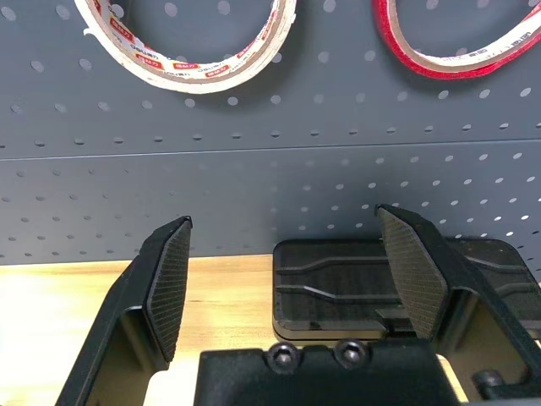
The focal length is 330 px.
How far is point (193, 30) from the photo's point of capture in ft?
0.55

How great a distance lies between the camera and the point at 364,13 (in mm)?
170

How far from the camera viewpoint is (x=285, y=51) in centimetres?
18.3

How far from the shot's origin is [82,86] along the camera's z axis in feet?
0.62

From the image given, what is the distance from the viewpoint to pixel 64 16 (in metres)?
0.16

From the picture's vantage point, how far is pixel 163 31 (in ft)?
0.54

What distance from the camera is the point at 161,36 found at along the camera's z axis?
0.17 m
